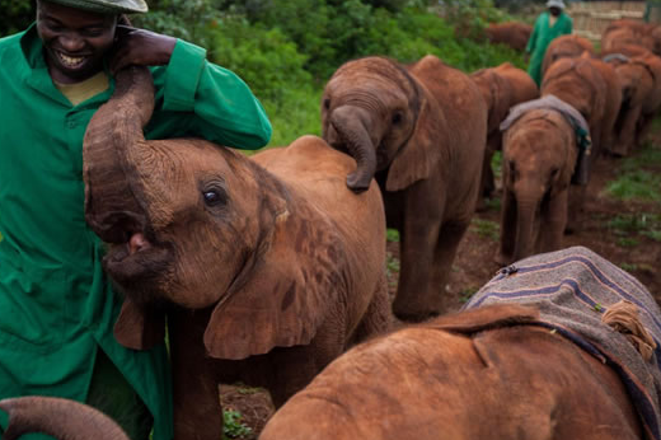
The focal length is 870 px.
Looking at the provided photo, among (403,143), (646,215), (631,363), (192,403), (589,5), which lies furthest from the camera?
(589,5)

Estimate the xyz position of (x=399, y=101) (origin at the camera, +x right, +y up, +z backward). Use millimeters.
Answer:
(457, 785, -5753)

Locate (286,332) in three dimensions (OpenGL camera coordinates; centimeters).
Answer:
(-14, -37, -288)

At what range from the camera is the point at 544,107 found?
8270mm

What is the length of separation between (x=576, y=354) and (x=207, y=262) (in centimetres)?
111

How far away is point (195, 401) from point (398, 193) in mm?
3266

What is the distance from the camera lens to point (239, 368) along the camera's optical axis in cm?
322

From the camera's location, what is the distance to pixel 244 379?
3275 mm

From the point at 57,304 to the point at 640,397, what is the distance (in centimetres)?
177

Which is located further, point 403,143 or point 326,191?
point 403,143

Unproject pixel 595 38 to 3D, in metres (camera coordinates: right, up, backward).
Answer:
(8.66, 5.92, -28.55)

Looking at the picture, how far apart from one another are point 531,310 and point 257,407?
3.30 m

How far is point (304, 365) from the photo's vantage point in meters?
3.14

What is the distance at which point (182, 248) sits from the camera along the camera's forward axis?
2539 millimetres

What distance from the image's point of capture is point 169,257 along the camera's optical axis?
251 cm

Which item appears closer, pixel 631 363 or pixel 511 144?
pixel 631 363

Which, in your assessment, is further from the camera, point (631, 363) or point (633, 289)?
point (633, 289)

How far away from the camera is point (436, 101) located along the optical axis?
656cm

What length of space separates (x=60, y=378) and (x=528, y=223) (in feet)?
17.3

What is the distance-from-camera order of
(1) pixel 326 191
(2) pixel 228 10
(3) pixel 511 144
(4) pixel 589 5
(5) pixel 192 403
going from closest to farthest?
(5) pixel 192 403 → (1) pixel 326 191 → (3) pixel 511 144 → (2) pixel 228 10 → (4) pixel 589 5

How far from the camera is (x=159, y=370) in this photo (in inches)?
121

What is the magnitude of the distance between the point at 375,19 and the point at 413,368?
14138mm

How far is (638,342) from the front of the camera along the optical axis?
2594 millimetres
